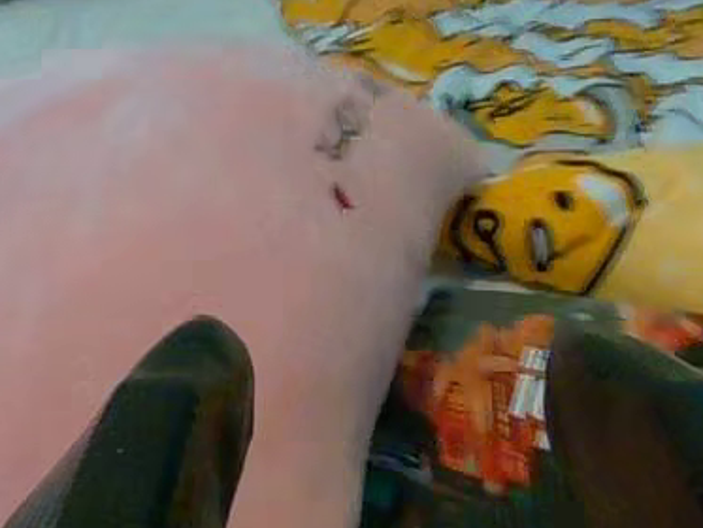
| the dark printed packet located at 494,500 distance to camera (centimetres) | 26.7 |
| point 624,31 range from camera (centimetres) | 78.6 |
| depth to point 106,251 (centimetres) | 18.8 |
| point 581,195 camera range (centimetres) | 39.7 |
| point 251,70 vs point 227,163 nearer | point 227,163 |
